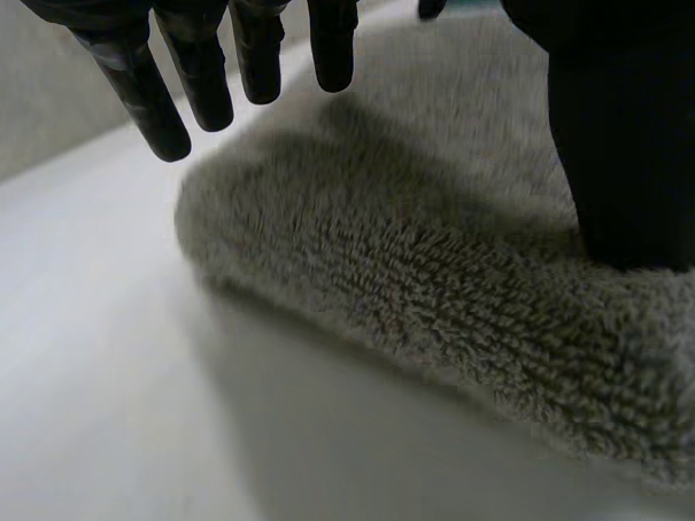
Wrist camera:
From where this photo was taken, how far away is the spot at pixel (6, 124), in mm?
~548 mm
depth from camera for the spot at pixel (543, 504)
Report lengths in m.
~0.166 m
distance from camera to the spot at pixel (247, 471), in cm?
~18.5 cm
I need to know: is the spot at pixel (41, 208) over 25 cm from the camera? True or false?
true
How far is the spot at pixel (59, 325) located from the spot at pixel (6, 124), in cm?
~42.8 cm
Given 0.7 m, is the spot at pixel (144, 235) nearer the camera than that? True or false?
true
